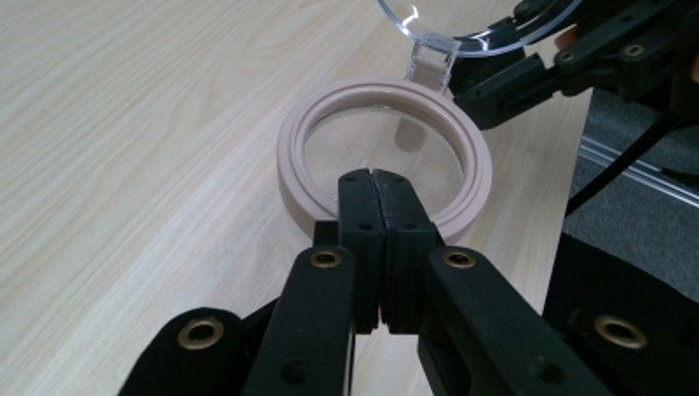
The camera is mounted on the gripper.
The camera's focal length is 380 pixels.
Looking at point (515, 309) and point (610, 30), the camera sits closer to point (515, 309).
The depth of point (628, 126) is 50 inches.
Taking depth into account, point (610, 30) and point (628, 126) are 55 inches apart.
The camera is separated from point (138, 119) by 10 inches.
Point (143, 84) has a depth from the camera of 11 inches.
Point (281, 381) sits 2 inches from the camera.
